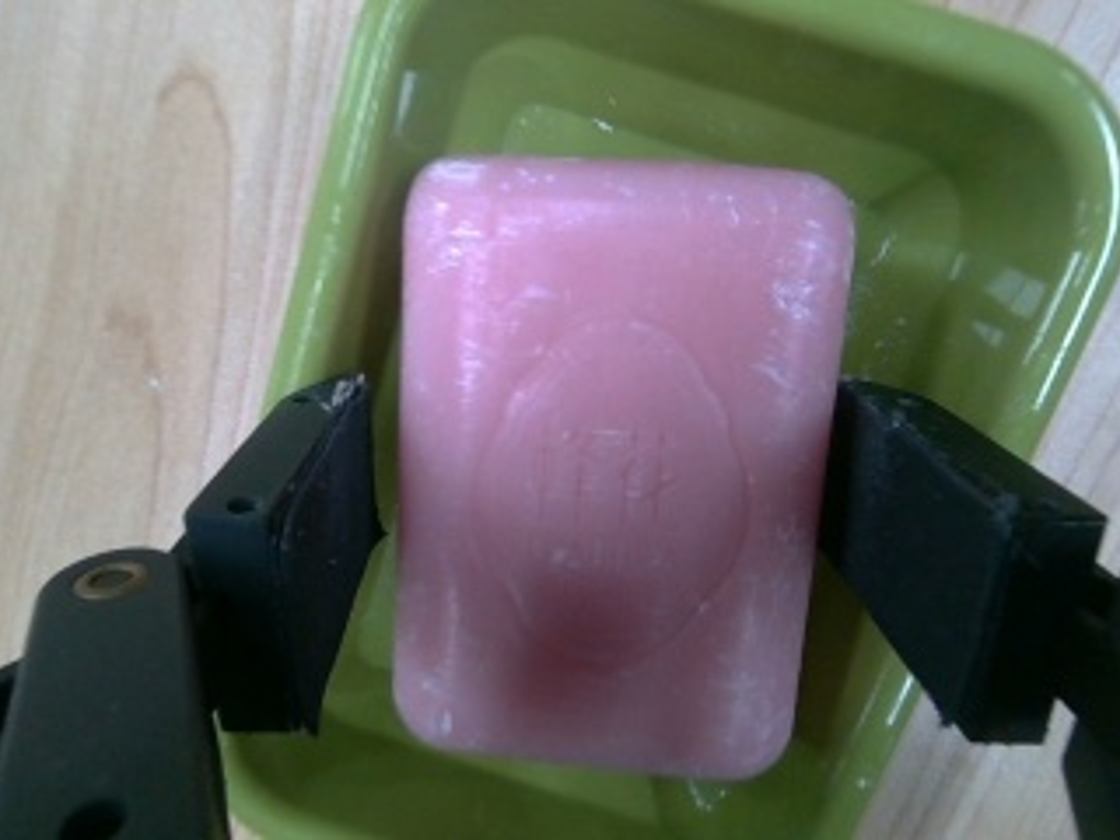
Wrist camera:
how wide would u say the pink soap bar is
[A] 7 centimetres [B] 3 centimetres [C] 5 centimetres [D] 11 centimetres
=> C
How long is the pink soap bar from one end to the other?
[A] 14 centimetres [B] 21 centimetres [C] 10 centimetres [D] 7 centimetres
=> D
From where this photo was taken, how far away is the pink soap bar?
[A] 13 centimetres [B] 8 centimetres
=> B
